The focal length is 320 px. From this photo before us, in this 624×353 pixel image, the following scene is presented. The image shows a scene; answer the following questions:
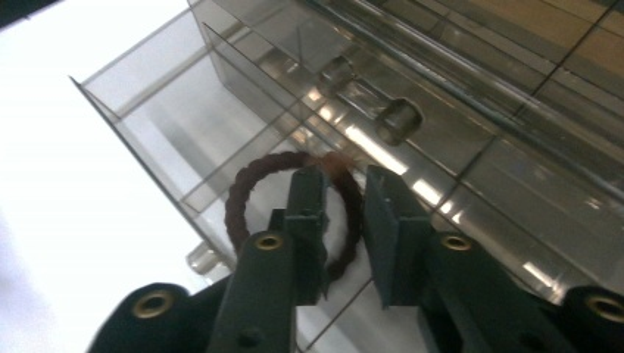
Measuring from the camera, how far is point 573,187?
0.573 ft

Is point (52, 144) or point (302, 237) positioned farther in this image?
point (52, 144)

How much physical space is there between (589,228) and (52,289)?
27.9 centimetres

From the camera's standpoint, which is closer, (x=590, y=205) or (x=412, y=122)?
(x=412, y=122)

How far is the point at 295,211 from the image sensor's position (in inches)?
2.98

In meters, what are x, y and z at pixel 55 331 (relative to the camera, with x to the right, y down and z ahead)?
(-0.124, 0.075, 0.154)

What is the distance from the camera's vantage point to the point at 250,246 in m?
0.069

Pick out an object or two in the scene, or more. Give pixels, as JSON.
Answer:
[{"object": "dark braided hair tie ring", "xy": [243, 193]}]

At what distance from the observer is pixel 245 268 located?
6.2 cm

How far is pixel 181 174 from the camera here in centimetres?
18.9

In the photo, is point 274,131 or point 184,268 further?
point 274,131

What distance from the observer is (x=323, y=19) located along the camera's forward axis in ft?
0.336

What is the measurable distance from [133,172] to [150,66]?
0.066 meters

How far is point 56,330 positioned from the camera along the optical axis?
0.154 metres

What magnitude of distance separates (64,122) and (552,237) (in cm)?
29.8

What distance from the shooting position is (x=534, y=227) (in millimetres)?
166

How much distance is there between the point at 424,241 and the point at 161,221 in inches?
5.91

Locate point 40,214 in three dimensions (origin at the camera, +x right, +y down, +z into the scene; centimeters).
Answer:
(-15.4, 2.2, 18.1)
